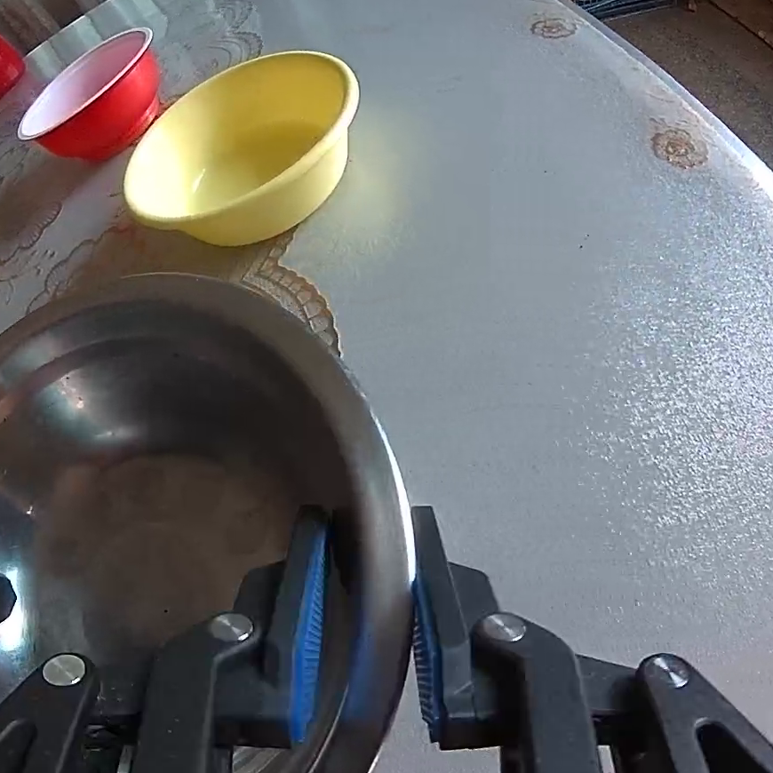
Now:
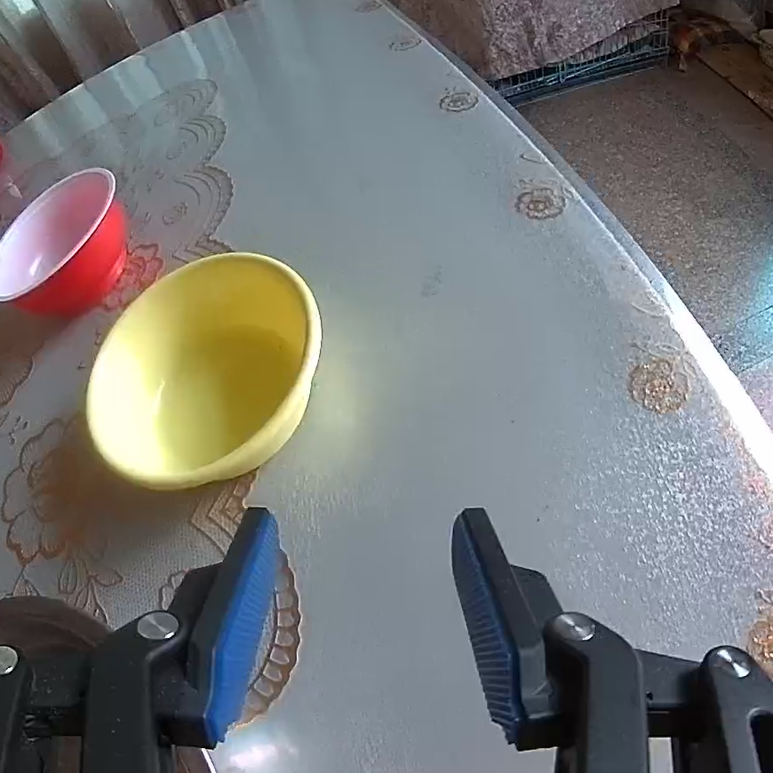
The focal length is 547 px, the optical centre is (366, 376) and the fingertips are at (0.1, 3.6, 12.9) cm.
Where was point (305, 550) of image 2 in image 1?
[343, 293]
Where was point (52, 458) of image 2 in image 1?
[80, 272]
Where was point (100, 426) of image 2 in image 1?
[136, 197]
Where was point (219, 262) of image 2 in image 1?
[260, 63]
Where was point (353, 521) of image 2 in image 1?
[391, 267]
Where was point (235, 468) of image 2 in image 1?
[273, 208]
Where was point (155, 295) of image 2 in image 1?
[195, 95]
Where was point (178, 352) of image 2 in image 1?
[217, 146]
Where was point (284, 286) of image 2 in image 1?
[322, 68]
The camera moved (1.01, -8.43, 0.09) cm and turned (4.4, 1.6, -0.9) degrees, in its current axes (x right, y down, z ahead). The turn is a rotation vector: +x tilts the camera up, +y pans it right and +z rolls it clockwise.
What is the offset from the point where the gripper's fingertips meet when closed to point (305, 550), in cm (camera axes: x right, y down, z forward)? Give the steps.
In image 1: (343, 293)
Lens distortion: small
With the camera's turn undone = (343, 293) rotated by (-4.4, -1.6, 0.9) degrees = (329, 335)
Parallax in y = 335 - 550 = -215 px
Pixels from centre = 335 - 376 = -41 px
Depth = (focal length × move down - pixels from centre × move ahead) / parallax = (547 × (-8.43) - (-41) × 0.09) / (-215) = (-4611.21 - (-3.69)) / (-215) = -4607.52 / (-215) = 21.4 cm
Right of the camera ≈ -2.5 cm
Down from the camera ≈ 7.1 cm
From the fingertips = (right, down, depth) - fingertips = (-2.5, 7.1, 21.4) - (0.1, 3.6, 12.9) = (-2.6, 3.5, 8.5) cm
Between the fingers? no
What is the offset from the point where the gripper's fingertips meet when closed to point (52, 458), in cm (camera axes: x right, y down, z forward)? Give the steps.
In image 1: (80, 272)
Lens distortion: too large to triangulate
Estimated depth ≈ 26.7 cm
Right of the camera ≈ -17.5 cm
Down from the camera ≈ 4.5 cm
From the fingertips = (right, down, depth) - fingertips = (-17.5, 4.5, 26.7) - (0.1, 3.6, 12.9) = (-17.6, 0.9, 13.8) cm
Between the fingers? no
